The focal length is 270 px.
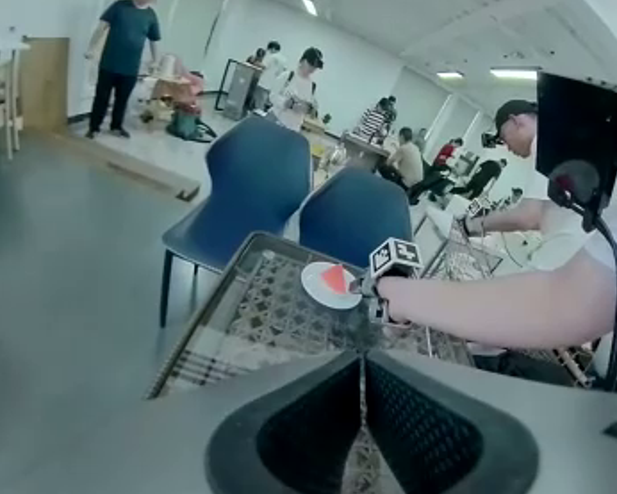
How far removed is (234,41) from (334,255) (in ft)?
20.694

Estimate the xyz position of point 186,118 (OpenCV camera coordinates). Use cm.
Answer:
(-164.4, -163.2, 321.8)

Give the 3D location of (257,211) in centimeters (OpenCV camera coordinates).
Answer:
(-21.8, -15.0, 114.7)

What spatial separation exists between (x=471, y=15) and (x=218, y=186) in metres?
3.416

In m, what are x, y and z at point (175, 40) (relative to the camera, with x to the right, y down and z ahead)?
(-2.411, -3.423, 3.701)

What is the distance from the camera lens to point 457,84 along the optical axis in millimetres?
3921

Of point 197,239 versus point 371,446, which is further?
point 197,239

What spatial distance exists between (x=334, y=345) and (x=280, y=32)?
250.01 inches

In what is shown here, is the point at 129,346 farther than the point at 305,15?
No

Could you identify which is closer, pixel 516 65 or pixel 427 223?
pixel 427 223

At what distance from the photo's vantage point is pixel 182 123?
3.224m

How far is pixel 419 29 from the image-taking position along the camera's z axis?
10.679 feet

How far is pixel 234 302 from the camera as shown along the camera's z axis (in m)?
0.530

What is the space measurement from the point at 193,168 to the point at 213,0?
13.085 feet

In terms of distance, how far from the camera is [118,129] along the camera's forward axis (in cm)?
268.7

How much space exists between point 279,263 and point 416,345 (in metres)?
0.386

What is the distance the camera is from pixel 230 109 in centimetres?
466.9

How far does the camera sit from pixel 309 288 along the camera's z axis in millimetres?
615

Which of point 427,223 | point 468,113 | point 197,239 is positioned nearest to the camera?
point 197,239

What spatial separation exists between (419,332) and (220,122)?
471.7 cm

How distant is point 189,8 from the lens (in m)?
3.497

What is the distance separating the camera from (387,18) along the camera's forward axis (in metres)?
3.478

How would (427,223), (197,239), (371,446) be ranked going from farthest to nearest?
(427,223)
(197,239)
(371,446)
